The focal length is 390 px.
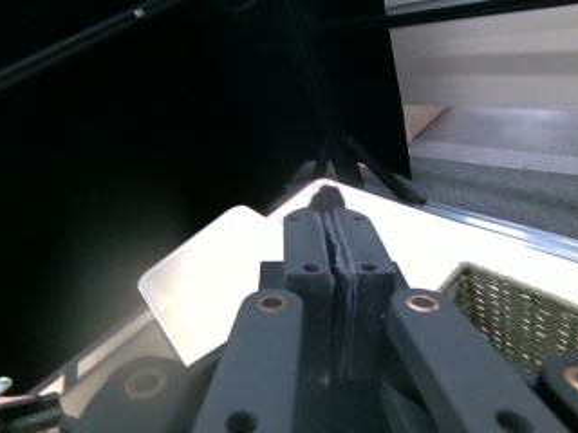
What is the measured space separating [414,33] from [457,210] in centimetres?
69.6

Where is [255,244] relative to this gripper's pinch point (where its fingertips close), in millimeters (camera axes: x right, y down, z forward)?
(-61, 37, 501)

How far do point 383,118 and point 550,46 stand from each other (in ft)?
1.778

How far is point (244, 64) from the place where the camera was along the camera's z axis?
145.4 centimetres

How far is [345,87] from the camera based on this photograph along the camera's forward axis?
1.494m

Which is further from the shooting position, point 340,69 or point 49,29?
point 340,69

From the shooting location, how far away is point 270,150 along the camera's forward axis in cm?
163.2

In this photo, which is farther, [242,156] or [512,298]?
[242,156]

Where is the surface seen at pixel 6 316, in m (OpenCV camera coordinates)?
(-0.892, 0.316, 1.227)

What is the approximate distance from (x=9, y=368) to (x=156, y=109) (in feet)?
3.246

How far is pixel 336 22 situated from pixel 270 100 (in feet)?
1.286

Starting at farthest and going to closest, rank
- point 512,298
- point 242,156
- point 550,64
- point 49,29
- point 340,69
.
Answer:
1. point 242,156
2. point 340,69
3. point 550,64
4. point 49,29
5. point 512,298

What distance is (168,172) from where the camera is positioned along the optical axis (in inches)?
55.20

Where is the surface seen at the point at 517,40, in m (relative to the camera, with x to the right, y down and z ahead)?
(0.730, -0.563, 1.243)

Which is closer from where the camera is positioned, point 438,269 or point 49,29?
point 438,269

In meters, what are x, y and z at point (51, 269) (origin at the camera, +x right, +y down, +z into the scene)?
(-0.771, 0.173, 1.265)

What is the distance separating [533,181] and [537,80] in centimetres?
36.2

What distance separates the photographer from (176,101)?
1.346 meters

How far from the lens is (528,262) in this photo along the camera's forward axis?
0.433 meters

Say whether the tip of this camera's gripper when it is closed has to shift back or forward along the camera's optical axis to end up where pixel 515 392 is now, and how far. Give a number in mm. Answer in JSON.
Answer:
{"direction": "back", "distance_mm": 63}

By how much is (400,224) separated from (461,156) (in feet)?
4.375

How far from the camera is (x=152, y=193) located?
139.1 cm

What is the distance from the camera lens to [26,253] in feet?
3.958

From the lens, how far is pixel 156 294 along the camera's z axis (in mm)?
548

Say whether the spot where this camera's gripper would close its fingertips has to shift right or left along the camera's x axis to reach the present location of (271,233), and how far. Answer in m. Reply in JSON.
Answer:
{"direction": "left", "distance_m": 0.034}

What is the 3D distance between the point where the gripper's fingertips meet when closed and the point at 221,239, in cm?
50.2

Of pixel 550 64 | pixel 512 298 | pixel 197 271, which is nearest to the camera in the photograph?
pixel 512 298
